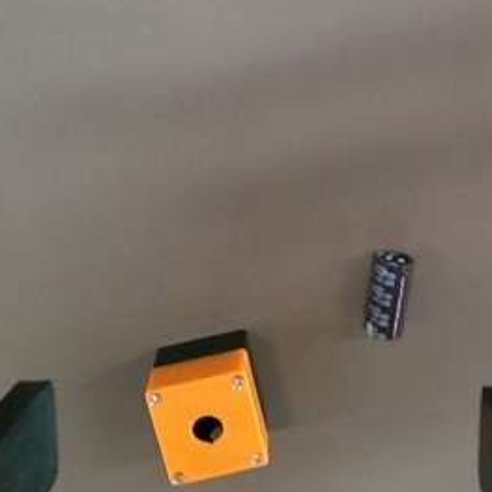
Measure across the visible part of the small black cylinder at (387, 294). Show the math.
Physical size ≈ 6.5 cm
Edges: (381, 337), (394, 252)
Size in pixels = √((394 − 381)² + (337 − 252)²) = 86 px
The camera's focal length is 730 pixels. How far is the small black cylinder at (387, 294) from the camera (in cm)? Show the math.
Distance = focal length × physical size ÷ size in pixels = 730 × 6.5 ÷ 86 = 55.2 cm
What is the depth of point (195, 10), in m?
0.503
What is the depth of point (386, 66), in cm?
52.5
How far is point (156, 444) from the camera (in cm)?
57.4
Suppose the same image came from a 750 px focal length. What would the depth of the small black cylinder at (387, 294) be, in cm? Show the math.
Distance = focal length × physical size ÷ size in pixels = 750 × 6.5 ÷ 86 = 56.7 cm
